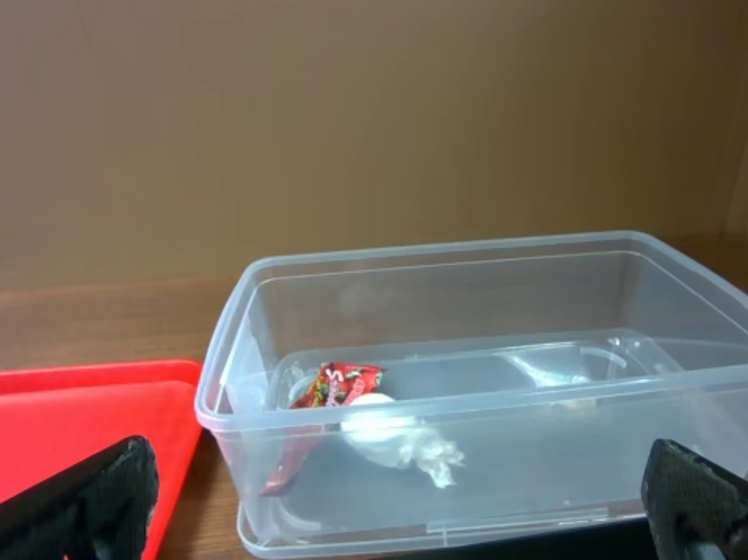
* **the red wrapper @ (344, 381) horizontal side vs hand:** left
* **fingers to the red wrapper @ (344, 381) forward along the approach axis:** 247 mm
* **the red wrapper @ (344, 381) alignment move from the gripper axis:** 44 mm to the left; 163 mm down
